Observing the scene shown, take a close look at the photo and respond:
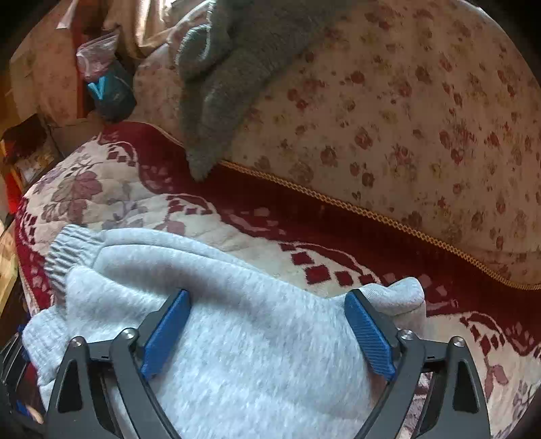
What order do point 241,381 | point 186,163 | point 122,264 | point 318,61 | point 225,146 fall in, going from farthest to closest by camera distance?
point 186,163
point 225,146
point 318,61
point 122,264
point 241,381

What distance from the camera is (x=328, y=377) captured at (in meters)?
0.071

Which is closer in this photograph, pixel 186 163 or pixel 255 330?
pixel 255 330

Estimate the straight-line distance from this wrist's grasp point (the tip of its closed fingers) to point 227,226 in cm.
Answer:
18.3

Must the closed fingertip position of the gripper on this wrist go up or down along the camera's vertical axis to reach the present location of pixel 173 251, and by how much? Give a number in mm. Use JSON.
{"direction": "up", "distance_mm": 26}

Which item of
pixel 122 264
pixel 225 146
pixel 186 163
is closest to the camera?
pixel 122 264

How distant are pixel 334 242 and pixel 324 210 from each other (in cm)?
5.3

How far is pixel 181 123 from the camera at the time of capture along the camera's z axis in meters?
0.380

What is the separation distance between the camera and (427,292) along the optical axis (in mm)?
196

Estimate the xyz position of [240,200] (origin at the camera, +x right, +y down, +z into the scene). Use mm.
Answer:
(-45, -54, 343)

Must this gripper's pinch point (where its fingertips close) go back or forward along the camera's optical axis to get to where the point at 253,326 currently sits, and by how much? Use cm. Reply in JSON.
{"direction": "back", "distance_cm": 4.2}

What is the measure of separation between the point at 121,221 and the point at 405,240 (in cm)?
49.0

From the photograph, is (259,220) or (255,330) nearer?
(255,330)

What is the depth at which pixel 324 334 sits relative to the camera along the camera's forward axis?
86 mm

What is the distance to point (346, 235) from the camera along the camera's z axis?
10.84 inches

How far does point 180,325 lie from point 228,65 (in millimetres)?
390

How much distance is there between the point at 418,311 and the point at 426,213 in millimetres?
192

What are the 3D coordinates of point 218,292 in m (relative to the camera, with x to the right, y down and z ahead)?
(-0.024, 0.029, 0.096)

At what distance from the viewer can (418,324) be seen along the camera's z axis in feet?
0.343

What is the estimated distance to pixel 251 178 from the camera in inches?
13.53

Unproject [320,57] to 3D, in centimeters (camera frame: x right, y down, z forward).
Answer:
(8.6, -28.4, 23.9)

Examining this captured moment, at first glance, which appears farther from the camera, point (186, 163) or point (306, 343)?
point (186, 163)

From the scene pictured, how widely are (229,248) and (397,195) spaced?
0.788 feet

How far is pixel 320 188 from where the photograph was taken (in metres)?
0.299

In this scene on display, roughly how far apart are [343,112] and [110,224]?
457 millimetres

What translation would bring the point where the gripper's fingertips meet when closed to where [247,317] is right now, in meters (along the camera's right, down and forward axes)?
(-0.010, 0.003, -0.039)

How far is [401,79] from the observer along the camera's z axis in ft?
0.629
